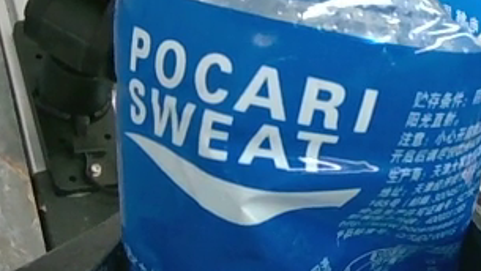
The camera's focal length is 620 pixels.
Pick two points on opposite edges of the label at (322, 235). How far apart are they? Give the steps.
True span ≈ 5.4 cm
Opposite edges: (123, 203), (457, 258)
Apparent span = √((457 - 123)² + (258 - 203)²) = 338 px
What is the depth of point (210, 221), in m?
0.081
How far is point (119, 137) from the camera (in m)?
0.092
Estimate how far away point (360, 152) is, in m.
0.081
